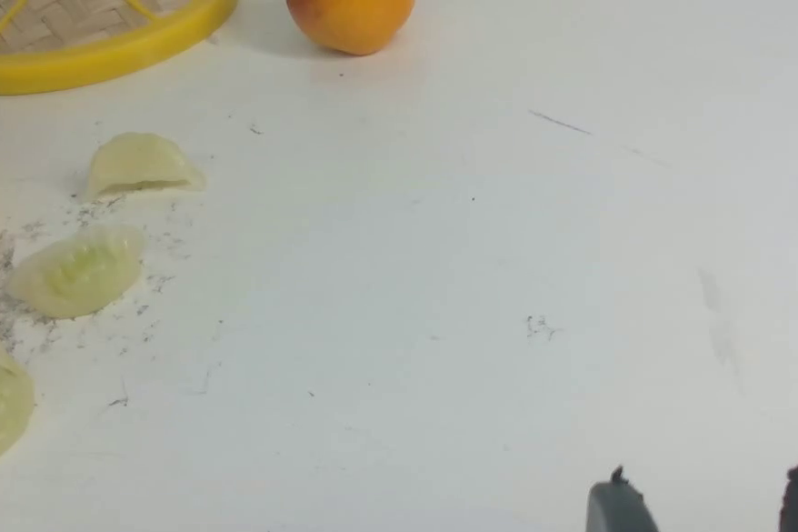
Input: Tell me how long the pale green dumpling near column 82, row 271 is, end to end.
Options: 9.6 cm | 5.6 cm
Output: 5.6 cm
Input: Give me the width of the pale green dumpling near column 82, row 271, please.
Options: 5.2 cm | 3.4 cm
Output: 3.4 cm
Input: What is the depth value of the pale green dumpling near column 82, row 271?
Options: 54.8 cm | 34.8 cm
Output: 34.8 cm
